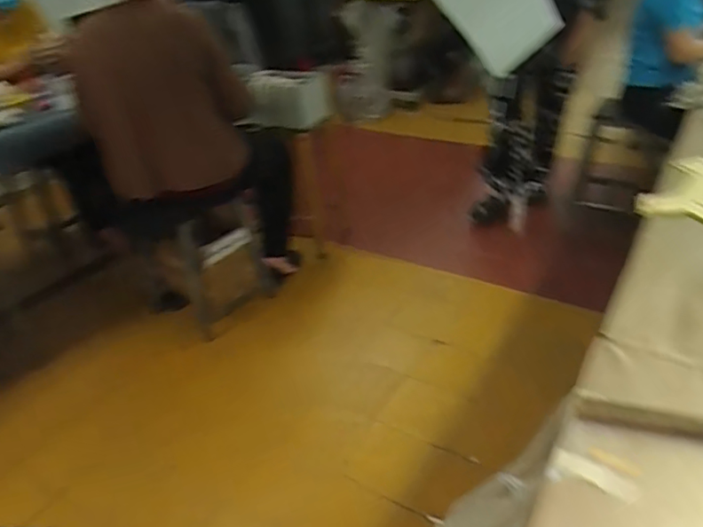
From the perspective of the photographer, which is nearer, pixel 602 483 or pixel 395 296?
pixel 602 483

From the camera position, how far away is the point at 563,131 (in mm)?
2358

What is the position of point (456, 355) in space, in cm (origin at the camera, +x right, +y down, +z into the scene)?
(35.3, 30.8, 179.4)

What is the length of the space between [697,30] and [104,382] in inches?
90.15

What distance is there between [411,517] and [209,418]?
676mm

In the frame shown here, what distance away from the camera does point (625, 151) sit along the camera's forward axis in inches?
99.54

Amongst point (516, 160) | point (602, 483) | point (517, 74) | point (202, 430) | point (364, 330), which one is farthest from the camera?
point (516, 160)

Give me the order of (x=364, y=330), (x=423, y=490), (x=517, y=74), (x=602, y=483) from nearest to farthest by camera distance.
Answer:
1. (x=602, y=483)
2. (x=423, y=490)
3. (x=364, y=330)
4. (x=517, y=74)

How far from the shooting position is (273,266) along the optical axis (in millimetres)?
2047

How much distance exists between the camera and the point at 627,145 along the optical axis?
8.235 feet

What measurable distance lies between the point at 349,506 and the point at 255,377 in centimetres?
54.3

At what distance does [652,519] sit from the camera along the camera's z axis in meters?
0.50

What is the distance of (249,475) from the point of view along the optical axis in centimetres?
146.2

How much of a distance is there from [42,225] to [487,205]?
200.4 cm

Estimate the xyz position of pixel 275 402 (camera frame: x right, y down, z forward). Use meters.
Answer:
(-0.228, 0.420, 1.654)

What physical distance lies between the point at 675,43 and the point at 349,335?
151.3 cm

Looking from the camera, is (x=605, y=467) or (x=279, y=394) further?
(x=279, y=394)

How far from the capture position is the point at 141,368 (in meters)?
1.78

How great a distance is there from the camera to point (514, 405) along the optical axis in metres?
1.64

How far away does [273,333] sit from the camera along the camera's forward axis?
185.0cm

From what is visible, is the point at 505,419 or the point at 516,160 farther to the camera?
the point at 516,160

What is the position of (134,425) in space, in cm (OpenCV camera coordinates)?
(-62.5, 46.9, 160.9)

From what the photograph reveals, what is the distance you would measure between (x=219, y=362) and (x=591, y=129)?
5.832 feet
